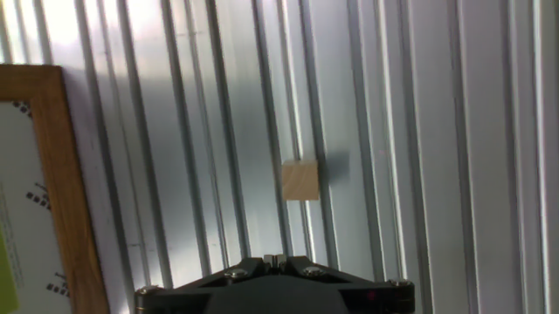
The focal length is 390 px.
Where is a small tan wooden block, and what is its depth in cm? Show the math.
Pixel: (300, 171)
Edge pixels: (300, 161), (300, 200)
Size in the image = 200 - 161 = 39 px
Physical size: about 3.2 cm
Distance from the camera = focal length * physical size / size in the image = 390 * 3.2 / 39 = 32.0 cm
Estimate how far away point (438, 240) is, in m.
0.350
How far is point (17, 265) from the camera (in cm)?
32.9
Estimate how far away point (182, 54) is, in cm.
35.4
